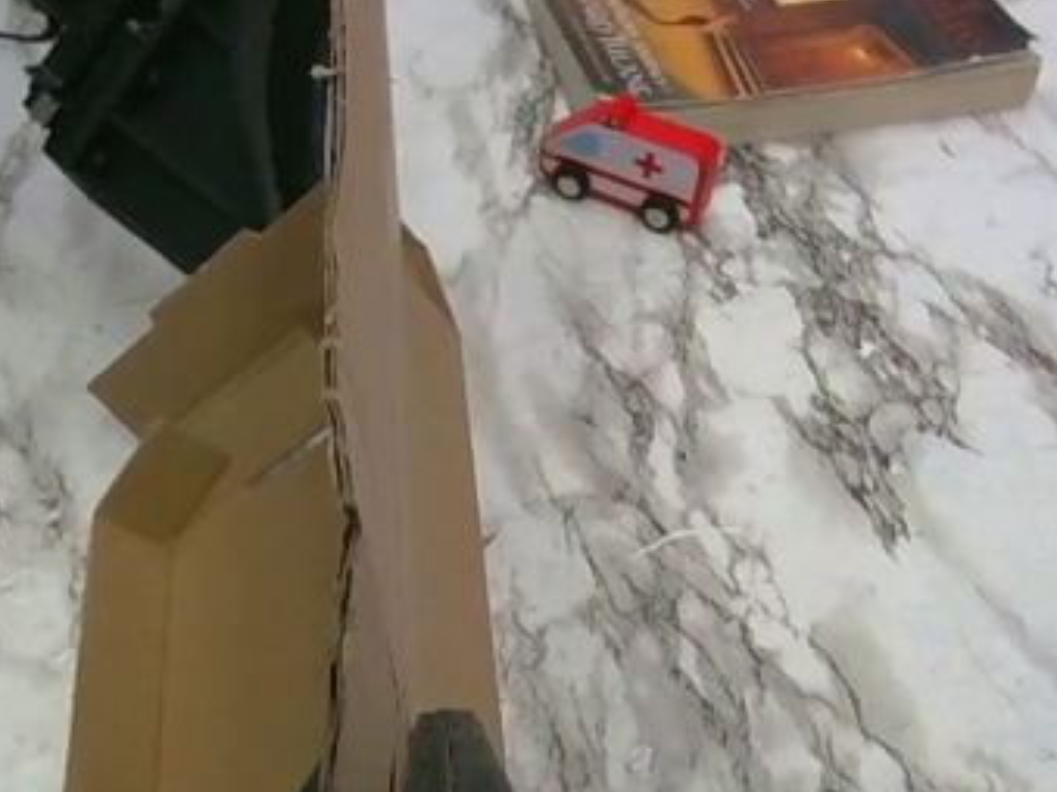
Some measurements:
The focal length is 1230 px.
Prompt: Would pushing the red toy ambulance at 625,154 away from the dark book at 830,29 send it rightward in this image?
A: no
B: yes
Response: A

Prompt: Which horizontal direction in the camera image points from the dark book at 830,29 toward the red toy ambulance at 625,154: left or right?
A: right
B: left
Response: B

